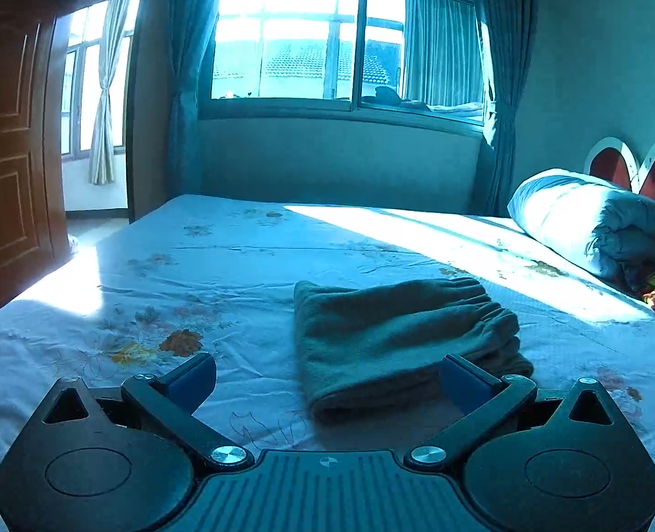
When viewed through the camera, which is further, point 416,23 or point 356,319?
point 416,23

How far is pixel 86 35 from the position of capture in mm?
2410

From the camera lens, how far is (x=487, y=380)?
0.098m

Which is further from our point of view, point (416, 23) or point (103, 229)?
point (103, 229)

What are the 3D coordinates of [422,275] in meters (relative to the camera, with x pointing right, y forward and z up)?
(0.191, 0.667, -0.019)

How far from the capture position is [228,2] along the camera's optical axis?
4.832ft

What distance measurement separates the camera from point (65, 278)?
0.533m

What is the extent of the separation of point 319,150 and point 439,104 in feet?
3.186

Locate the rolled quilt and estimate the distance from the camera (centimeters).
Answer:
[593,220], 71.5 centimeters

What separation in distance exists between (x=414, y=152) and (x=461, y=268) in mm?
1149

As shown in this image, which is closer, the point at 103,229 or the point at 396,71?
the point at 396,71

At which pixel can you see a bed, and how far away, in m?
(238, 270), 0.654 m

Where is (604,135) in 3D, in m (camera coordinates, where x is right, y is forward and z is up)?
(1.320, 1.139, 0.636)

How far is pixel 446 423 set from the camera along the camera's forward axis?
0.980ft

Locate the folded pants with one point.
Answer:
[402, 343]

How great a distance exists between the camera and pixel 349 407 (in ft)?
1.006

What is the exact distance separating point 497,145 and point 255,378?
1.752 m

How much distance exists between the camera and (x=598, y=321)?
51.3 centimetres

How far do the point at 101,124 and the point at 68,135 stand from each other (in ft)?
2.038

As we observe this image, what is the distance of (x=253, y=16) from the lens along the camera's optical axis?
1.538 metres
